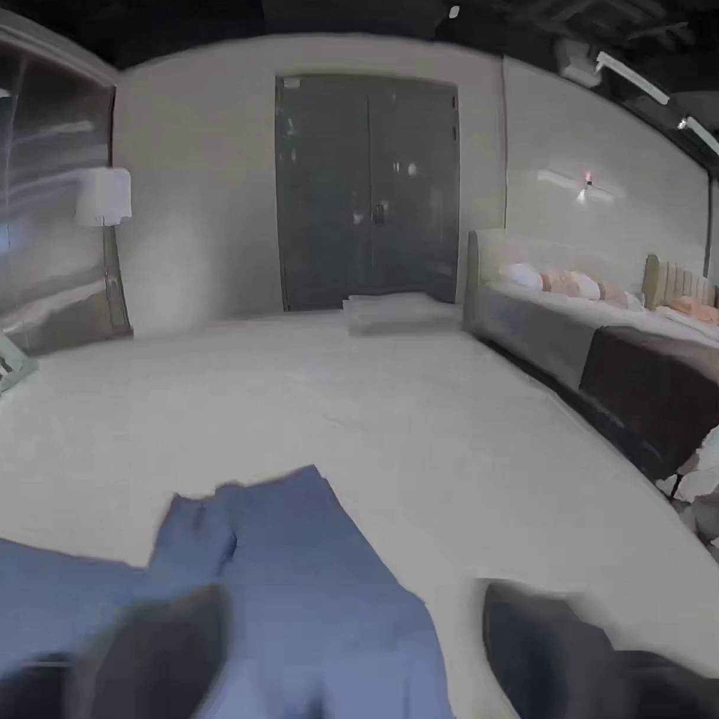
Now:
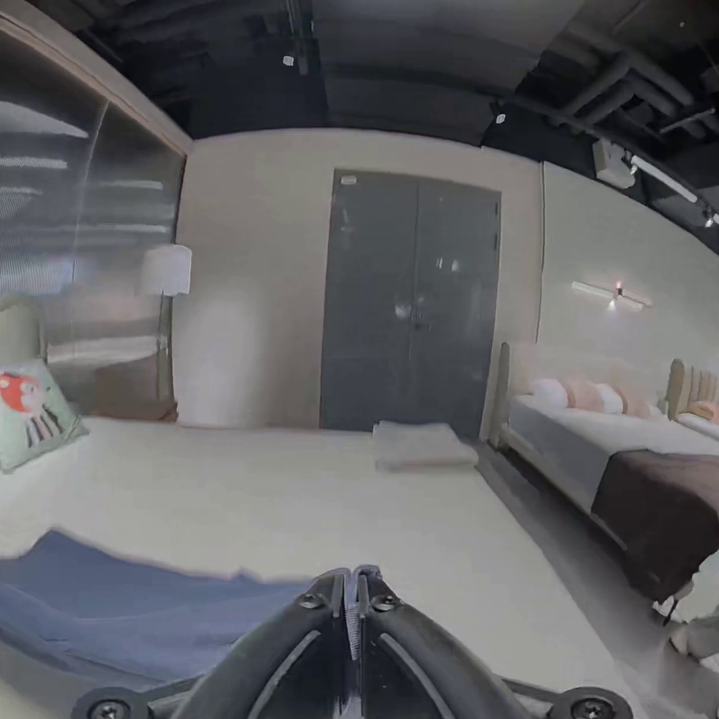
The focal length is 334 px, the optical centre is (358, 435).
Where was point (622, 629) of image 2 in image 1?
hidden
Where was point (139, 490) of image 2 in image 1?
[87, 397]
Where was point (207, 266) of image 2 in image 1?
[148, 193]
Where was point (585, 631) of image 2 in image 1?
[625, 467]
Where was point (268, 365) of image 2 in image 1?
[224, 281]
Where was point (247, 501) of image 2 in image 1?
[205, 378]
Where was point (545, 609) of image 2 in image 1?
[573, 444]
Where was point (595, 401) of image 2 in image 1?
[571, 287]
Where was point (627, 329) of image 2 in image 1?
[599, 221]
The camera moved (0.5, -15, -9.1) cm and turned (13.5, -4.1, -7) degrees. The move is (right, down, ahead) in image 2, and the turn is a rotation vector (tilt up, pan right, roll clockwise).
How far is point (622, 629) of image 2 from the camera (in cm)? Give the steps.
Match in image 1: hidden, so can't triangulate
Estimated depth ~ 86.5 cm
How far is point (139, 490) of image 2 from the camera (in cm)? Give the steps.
Match in image 1: (87, 397)
Lens distortion: too large to triangulate
Estimated depth ~ 71.6 cm
